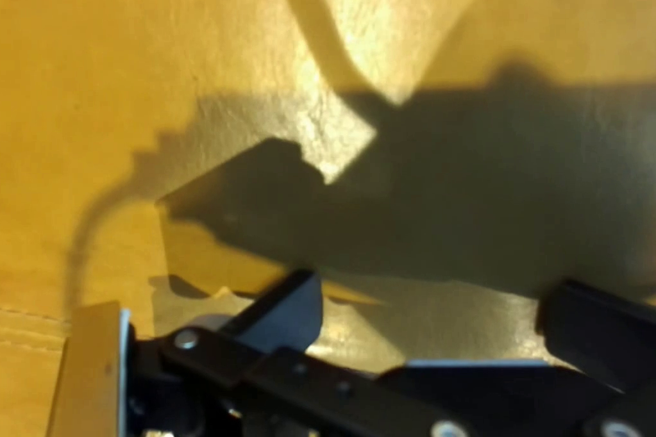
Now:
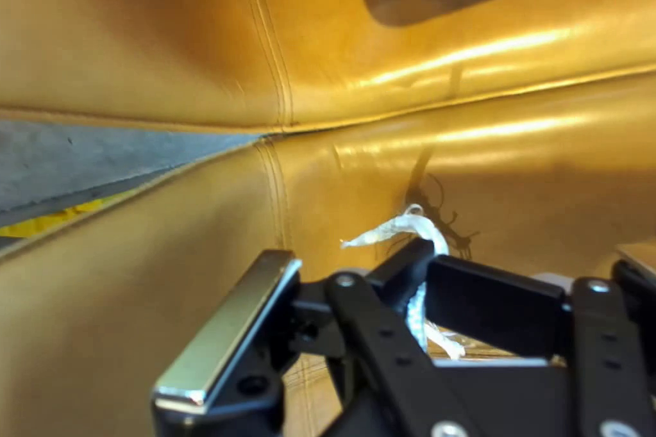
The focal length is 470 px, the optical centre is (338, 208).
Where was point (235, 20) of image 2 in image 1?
out of view
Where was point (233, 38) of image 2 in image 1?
out of view
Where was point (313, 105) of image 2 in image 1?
out of view
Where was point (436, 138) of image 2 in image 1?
out of view
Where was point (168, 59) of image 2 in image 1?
out of view
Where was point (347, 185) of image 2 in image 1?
out of view
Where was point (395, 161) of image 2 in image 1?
out of view
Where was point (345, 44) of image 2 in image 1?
out of view
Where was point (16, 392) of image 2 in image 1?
out of view
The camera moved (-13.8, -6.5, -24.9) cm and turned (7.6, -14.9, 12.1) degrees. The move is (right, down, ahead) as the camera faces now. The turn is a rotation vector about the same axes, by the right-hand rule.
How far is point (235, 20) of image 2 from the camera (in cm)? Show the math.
Same point in image 1: out of view, so can't triangulate
Depth ≈ 31.9 cm
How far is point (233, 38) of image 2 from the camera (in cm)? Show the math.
Same point in image 1: out of view, so can't triangulate
Depth ≈ 31.4 cm
